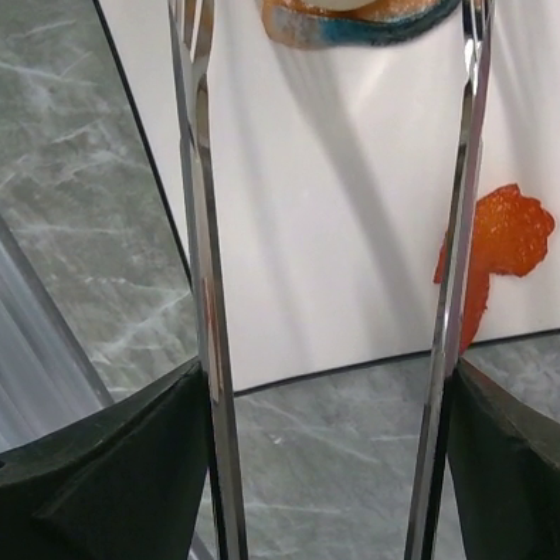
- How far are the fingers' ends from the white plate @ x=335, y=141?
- 107 mm.
